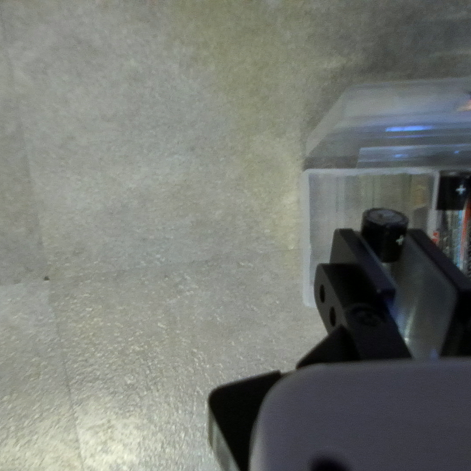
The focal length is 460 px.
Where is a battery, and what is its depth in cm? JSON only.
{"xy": [385, 225], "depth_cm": 14.5}
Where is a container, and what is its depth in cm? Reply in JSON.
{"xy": [309, 236], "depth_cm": 20.9}
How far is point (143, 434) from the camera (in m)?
0.227
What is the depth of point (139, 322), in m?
0.219
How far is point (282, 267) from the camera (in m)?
0.212
